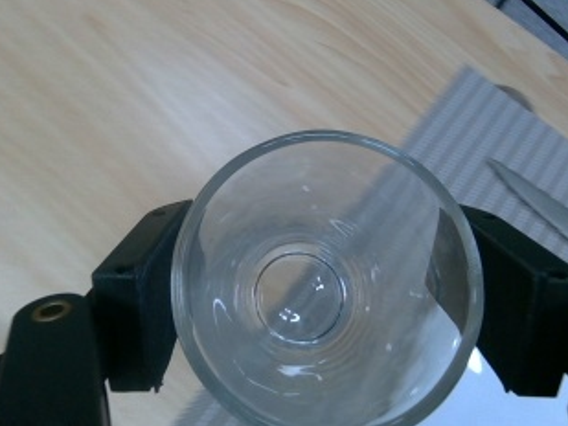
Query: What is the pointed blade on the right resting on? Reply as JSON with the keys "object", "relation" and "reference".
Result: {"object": "pointed blade", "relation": "on", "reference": "grey striped mat"}
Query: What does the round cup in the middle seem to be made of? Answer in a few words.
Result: Clear glass.
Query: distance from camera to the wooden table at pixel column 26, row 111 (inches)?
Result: Its depth is about 10.1 inches.
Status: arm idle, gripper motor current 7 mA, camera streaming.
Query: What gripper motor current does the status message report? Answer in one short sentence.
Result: The gripper motor current is 7 mA.
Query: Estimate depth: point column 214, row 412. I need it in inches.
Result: Approximately 8.8 inches.
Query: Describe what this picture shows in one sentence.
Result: An empty clear glass is seen from above between two black gripper fingers, over a light wood-grain table with a grey striped mat and a pointed metal blade.
